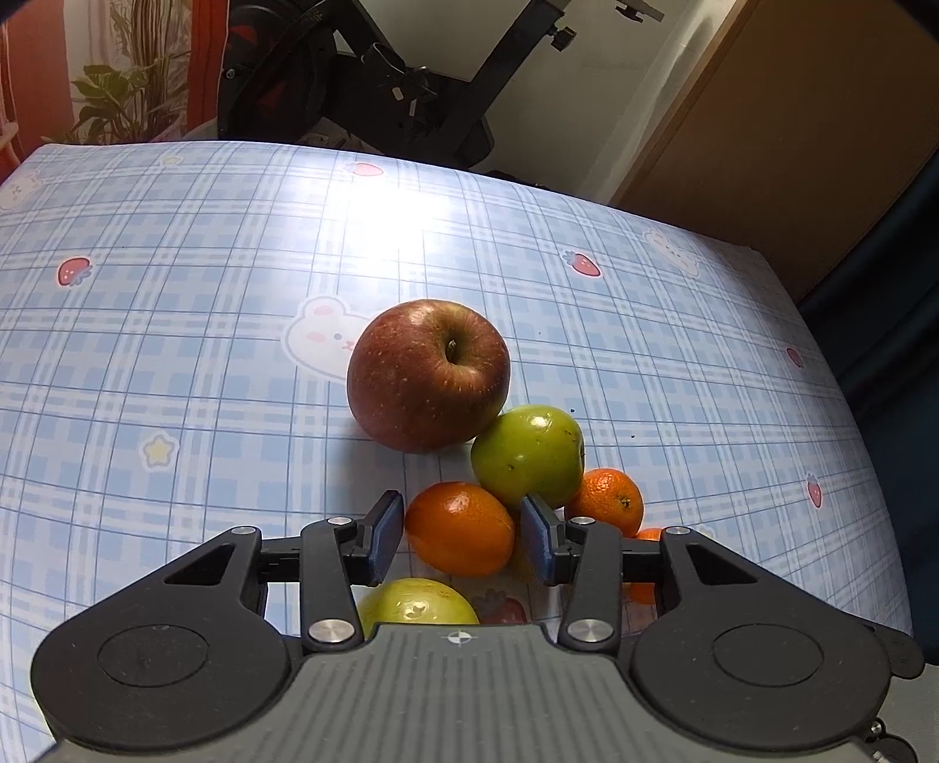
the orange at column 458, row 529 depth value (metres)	0.16
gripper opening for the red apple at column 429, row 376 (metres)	0.06
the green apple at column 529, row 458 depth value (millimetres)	167
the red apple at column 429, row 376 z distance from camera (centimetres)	15
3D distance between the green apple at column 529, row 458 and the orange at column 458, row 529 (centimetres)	4
